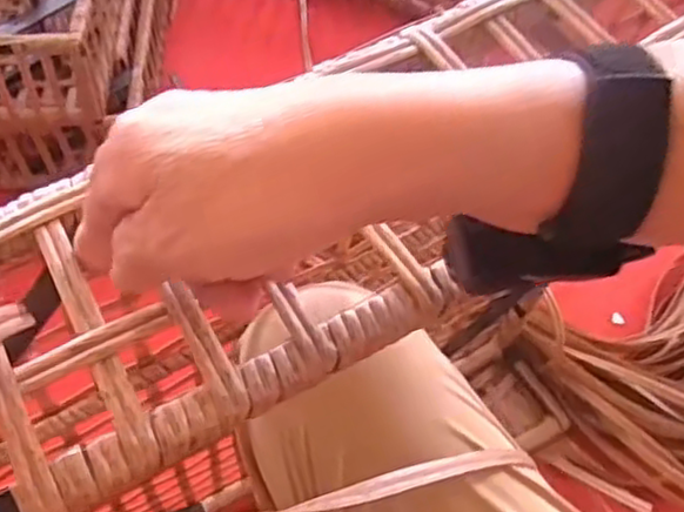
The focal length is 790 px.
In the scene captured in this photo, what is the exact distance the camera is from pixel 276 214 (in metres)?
0.236

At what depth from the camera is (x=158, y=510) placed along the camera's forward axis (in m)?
0.789

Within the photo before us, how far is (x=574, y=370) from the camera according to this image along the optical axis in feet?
3.183

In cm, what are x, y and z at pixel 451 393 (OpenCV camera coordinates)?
(6.3, 8.3, 47.3)

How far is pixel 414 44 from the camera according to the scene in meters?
0.386

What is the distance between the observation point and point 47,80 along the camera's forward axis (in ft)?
3.116

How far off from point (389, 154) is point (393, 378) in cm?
25.5

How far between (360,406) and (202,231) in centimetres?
25.0

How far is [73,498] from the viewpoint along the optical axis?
0.864ft

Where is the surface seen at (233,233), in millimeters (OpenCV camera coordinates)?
(-34, -6, 236)

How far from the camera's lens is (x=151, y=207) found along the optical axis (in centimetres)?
23.9

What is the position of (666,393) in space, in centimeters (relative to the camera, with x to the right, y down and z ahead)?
(37.5, 16.6, 96.8)

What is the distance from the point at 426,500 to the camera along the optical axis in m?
0.438

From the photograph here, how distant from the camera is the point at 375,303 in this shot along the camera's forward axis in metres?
0.314
